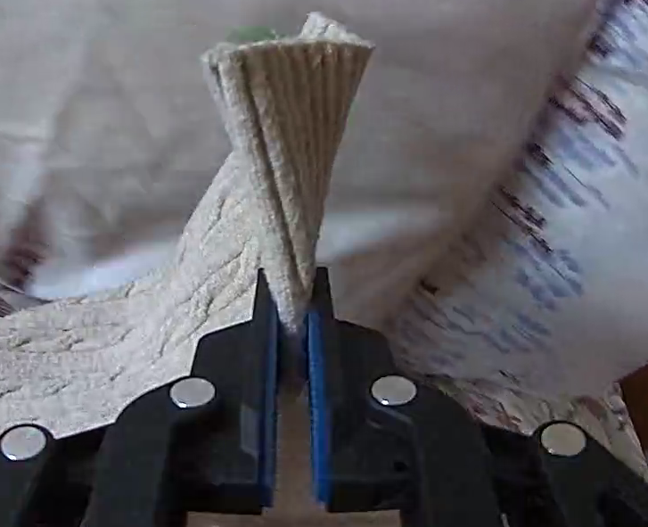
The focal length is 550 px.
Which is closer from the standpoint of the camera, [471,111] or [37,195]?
[37,195]

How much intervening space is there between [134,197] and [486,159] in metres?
0.180

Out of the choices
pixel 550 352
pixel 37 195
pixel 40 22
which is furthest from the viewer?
pixel 550 352

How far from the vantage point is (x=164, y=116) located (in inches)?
7.71

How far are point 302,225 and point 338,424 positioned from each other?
38 millimetres

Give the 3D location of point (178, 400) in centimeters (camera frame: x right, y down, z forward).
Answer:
(-2.0, 2.0, 7.5)

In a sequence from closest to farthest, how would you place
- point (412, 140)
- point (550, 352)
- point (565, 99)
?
point (412, 140) < point (565, 99) < point (550, 352)

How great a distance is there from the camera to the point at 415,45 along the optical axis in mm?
214

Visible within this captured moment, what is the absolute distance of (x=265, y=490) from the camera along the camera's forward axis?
0.069 metres

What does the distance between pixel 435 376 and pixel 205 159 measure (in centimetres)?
34.1

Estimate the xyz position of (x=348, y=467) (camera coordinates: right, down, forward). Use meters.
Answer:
(0.003, 0.028, 0.071)

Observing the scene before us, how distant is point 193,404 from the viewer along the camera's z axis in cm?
7.5

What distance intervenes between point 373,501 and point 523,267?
13.43 inches

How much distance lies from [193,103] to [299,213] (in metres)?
0.120

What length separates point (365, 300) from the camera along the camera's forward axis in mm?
323

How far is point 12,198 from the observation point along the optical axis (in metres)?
0.203

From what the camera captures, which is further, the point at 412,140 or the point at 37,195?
the point at 412,140

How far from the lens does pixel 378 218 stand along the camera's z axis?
0.275 m

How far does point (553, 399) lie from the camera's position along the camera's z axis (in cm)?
55.8

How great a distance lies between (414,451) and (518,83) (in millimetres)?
243

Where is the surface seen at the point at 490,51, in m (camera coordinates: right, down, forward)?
(0.081, -0.097, 0.237)

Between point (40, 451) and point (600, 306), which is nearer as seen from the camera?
point (40, 451)

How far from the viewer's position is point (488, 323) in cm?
41.2
